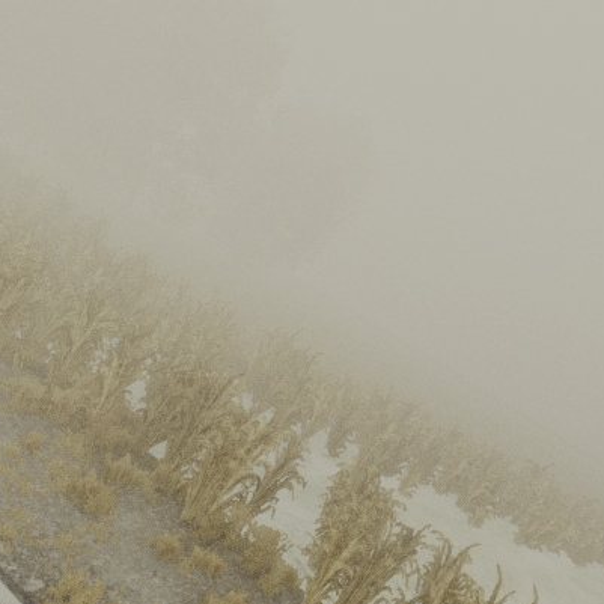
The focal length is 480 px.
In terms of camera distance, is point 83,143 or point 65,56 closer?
point 83,143

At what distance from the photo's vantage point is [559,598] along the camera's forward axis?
12130mm

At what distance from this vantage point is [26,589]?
4861 mm

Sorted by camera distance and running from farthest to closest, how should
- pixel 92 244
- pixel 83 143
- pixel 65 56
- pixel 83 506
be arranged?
pixel 65 56 → pixel 83 143 → pixel 92 244 → pixel 83 506

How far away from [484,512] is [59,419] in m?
10.9

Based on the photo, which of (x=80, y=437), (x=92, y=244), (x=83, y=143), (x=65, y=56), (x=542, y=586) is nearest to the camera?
(x=80, y=437)

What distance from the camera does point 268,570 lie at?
6.83 meters

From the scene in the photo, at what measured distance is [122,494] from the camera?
23.0 ft

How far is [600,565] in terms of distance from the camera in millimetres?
15193

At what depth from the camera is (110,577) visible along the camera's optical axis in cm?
546

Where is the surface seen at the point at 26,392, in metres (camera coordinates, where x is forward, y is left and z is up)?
(7.87, 4.16, -1.46)

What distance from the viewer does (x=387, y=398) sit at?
16.0 metres

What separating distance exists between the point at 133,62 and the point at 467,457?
33.7 m

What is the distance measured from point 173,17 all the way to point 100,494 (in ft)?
114

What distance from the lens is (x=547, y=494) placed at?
15474mm

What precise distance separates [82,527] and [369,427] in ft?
32.7

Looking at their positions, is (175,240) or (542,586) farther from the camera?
(175,240)

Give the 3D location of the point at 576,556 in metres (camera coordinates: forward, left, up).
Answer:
(13.81, -8.94, -8.30)

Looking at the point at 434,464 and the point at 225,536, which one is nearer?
the point at 225,536
